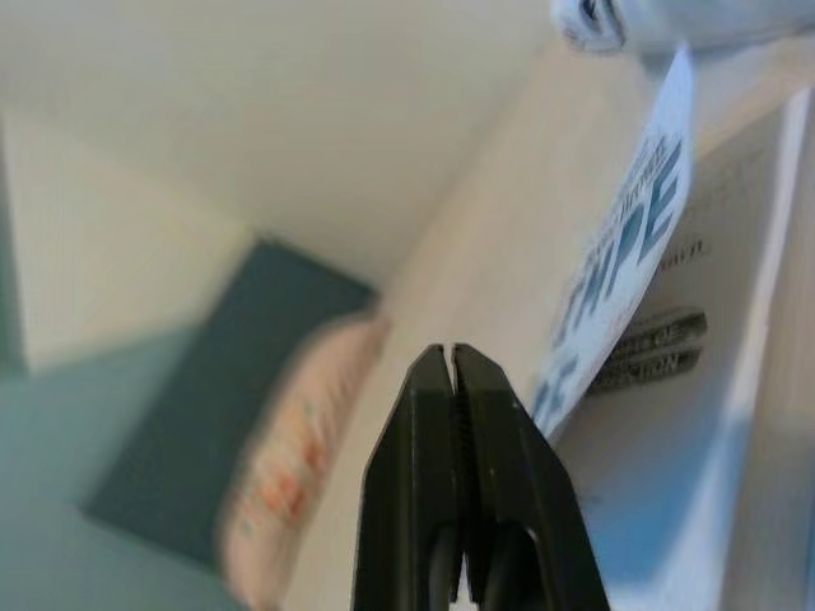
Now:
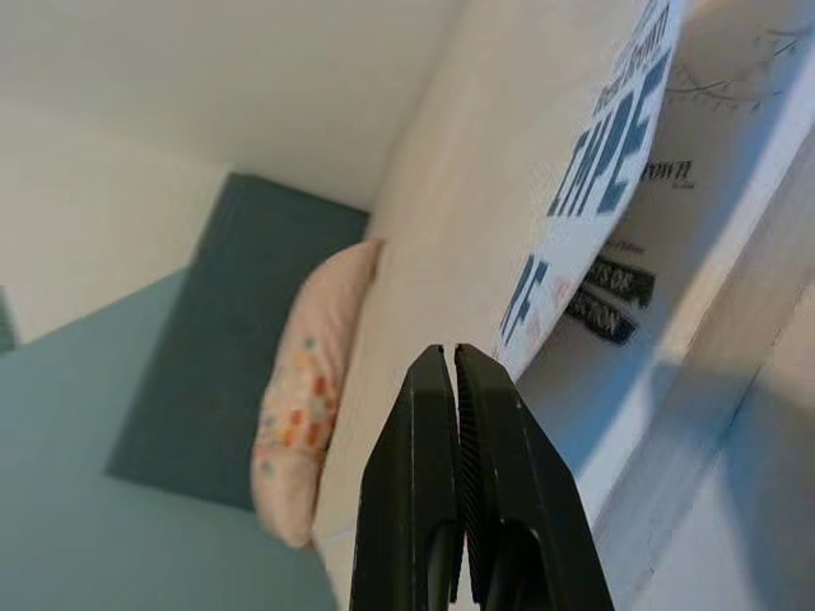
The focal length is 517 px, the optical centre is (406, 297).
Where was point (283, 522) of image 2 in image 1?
[254, 589]
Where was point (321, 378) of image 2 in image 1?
[314, 447]
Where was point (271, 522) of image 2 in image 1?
[241, 589]
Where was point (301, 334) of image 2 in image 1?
[300, 399]
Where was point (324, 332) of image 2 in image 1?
[323, 401]
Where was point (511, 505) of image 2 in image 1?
on the gripper
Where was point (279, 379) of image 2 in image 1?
[272, 442]
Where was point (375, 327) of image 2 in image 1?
[373, 403]
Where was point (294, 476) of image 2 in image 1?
[273, 543]
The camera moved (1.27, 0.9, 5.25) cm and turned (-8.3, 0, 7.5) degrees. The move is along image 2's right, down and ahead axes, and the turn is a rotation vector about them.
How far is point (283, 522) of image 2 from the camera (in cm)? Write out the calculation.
In image 1: (254, 589)
Lens distortion: small
Corrected for the turn = (254, 589) rotated by (8.3, 0, -7.5) degrees = (296, 513)
Disparity in x = 296 − 283 = 13 px
Pixels from centre = 296 − 406 = -110 px
Depth = (focal length × move right − pixels from centre × move ahead) / disparity = (517 × 1.27 − (-110) × 5.25) / 13 = (656.59 − (-577.5)) / 13 = 1234.09 / 13 = 94.9 cm
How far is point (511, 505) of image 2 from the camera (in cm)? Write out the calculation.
In image 1: it moves with the camera, so can't triangulate
Estimated depth ≈ 6.8 cm
